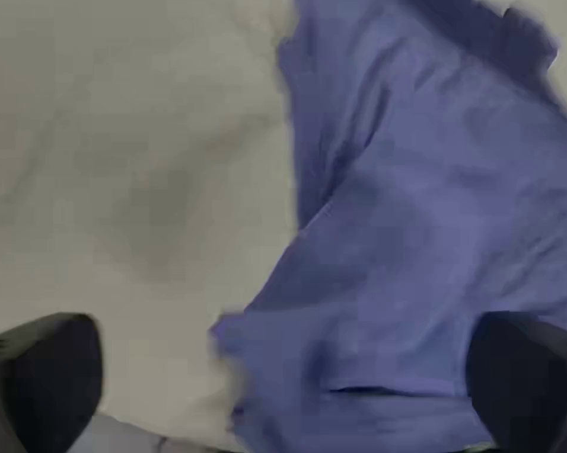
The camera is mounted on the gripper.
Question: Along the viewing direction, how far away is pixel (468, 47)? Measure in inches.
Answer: Approximately 9.7 inches.

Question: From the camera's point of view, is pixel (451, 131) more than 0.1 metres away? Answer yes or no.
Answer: Yes.

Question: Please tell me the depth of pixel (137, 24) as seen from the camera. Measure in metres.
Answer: Approximately 0.204 metres.

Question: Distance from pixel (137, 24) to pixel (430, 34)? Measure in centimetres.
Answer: Approximately 24.2 centimetres.

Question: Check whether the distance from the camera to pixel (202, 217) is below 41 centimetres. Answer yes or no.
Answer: Yes.

